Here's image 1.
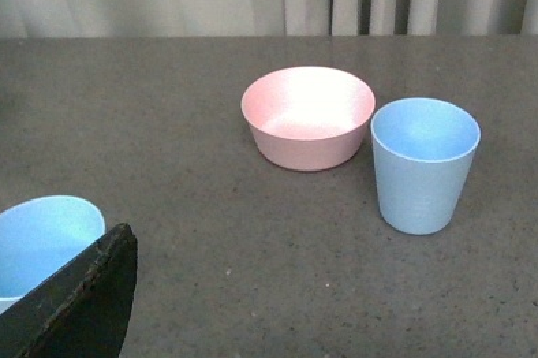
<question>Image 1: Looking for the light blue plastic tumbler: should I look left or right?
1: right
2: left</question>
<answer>1</answer>
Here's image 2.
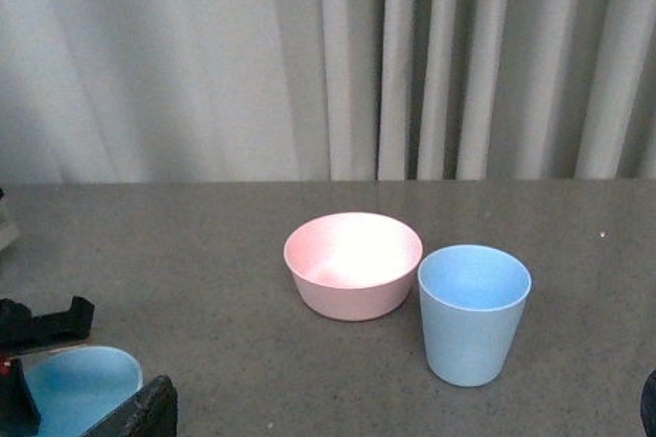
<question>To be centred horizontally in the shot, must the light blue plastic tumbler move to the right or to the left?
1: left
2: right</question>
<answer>1</answer>
